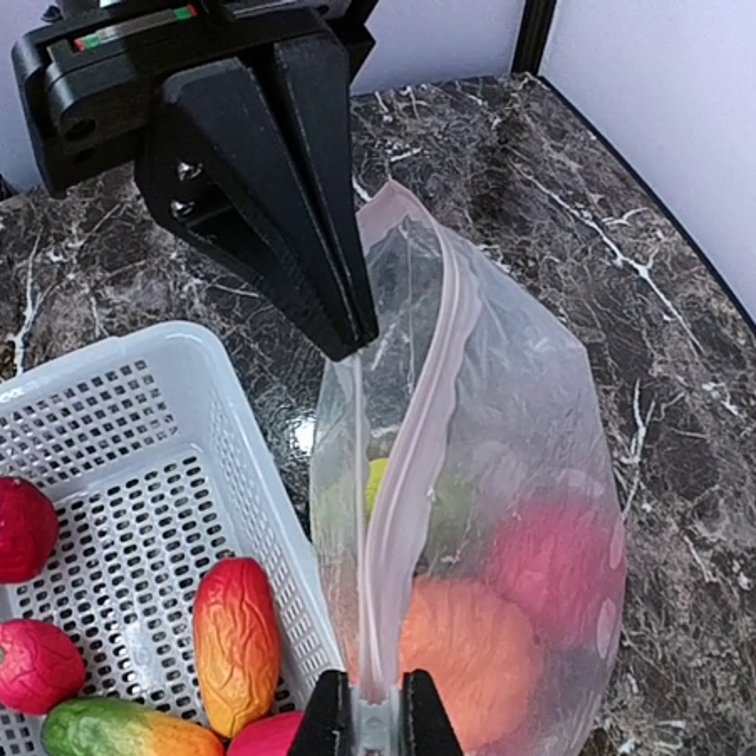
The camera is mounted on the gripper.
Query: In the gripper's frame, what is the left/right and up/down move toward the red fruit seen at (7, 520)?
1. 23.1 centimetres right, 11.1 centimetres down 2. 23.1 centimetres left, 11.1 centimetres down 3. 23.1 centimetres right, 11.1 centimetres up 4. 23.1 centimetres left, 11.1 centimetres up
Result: 2.
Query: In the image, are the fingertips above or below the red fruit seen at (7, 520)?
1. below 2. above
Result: 1.
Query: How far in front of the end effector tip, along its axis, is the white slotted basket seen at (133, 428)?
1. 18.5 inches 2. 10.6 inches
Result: 2.
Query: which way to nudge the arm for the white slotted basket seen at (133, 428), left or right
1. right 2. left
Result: 2.
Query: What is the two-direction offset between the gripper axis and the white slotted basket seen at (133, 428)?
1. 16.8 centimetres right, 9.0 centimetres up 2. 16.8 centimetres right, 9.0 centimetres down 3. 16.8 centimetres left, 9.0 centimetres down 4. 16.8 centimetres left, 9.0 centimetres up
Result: 3.
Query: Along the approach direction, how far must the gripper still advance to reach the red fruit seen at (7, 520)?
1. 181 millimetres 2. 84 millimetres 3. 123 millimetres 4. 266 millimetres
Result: 1.
